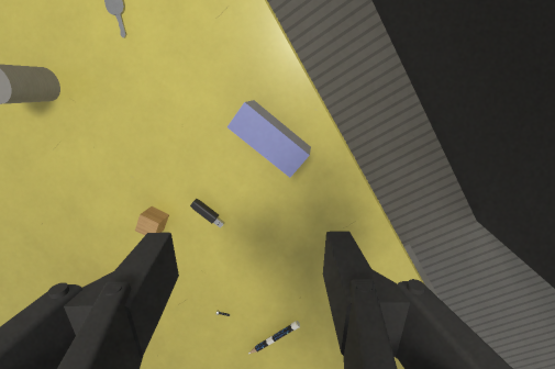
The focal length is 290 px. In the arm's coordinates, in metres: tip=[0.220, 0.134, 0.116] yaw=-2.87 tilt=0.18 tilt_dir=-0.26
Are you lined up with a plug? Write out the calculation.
Plug: pixel (207, 212)
Spot straight below the gripper: (293, 151)
Gap right in the picture ≈ -0.115 m
Gap up in the picture ≈ -0.091 m
Picture right, in the arm's axes = (cos(yaw), sin(yaw)) = (cos(-2.87), sin(-2.87)) = (-0.963, -0.268)
Picture up, in the arm's axes = (-sin(yaw), cos(yaw)) = (0.268, -0.963)
Move = gap right × picture right + gap up × picture up = -0.115 × (-0.963, -0.268) + (-0.091) × (0.268, -0.963) = (0.086, 0.118) m
New position = tip + move = (0.220, 0.134) + (0.086, 0.118) = (0.306, 0.252) m
Length of the move = √(0.086² + 0.118²) = 0.146 m
Lined up (within 0.02 m)? 0.146 ≥ 0.02, so no
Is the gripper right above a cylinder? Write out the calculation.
Cylinder: pixel (17, 84)
Spot straight below the gripper: (293, 151)
Gap right in the picture ≈ -0.297 m
Gap up in the picture ≈ 0.066 m
Picture right, in the arm's axes = (cos(yaw), sin(yaw)) = (cos(-2.87), sin(-2.87)) = (-0.963, -0.268)
Picture up, in the arm's axes = (-sin(yaw), cos(yaw)) = (0.268, -0.963)
Move = gap right × picture right + gap up × picture up = -0.297 × (-0.963, -0.268) + 0.066 × (0.268, -0.963) = (0.304, 0.016) m
New position = tip + move = (0.220, 0.134) + (0.304, 0.016) = (0.524, 0.150) m
Length of the move = √(0.304² + 0.016²) = 0.304 m
Lined up (within 0.02 m)? 0.304 ≥ 0.02, so no
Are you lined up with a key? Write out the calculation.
Key: pixel (117, 9)
Spot straight below the gripper: (293, 151)
Gap right in the picture ≈ -0.202 m
Gap up in the picture ≈ 0.144 m
Picture right, in the arm's axes = (cos(yaw), sin(yaw)) = (cos(-2.87), sin(-2.87)) = (-0.963, -0.268)
Picture up, in the arm's axes = (-sin(yaw), cos(yaw)) = (0.268, -0.963)
Move = gap right × picture right + gap up × picture up = -0.202 × (-0.963, -0.268) + 0.144 × (0.268, -0.963) = (0.233, -0.085) m
New position = tip + move = (0.220, 0.134) + (0.233, -0.085) = (0.453, 0.049) m
Length of the move = √(0.233² + (-0.085)²) = 0.248 m
Lined up (within 0.02 m)? 0.248 ≥ 0.02, so no
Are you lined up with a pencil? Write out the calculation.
Pencil: pixel (276, 336)
Spot straight below the gripper: (293, 151)
Gap right in the picture ≈ -0.025 m
Gap up in the picture ≈ -0.290 m
Picture right, in the arm's axes = (cos(yaw), sin(yaw)) = (cos(-2.87), sin(-2.87)) = (-0.963, -0.268)
Picture up, in the arm's axes = (-sin(yaw), cos(yaw)) = (0.268, -0.963)
Move = gap right × picture right + gap up × picture up = -0.025 × (-0.963, -0.268) + (-0.290) × (0.268, -0.963) = (-0.054, 0.286) m
New position = tip + move = (0.220, 0.134) + (-0.054, 0.286) = (0.166, 0.420) m
Length of the move = √((-0.054)² + 0.286²) = 0.291 m
Lined up (within 0.02 m)? 0.291 ≥ 0.02, so no
